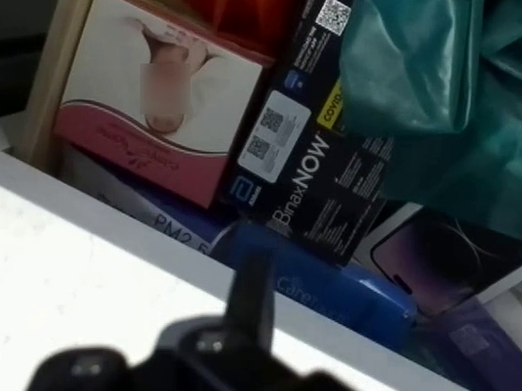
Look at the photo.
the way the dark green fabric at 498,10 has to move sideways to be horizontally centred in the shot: left.
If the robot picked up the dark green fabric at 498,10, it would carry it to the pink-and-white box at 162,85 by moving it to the left in the frame.
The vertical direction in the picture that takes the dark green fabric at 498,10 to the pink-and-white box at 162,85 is down.
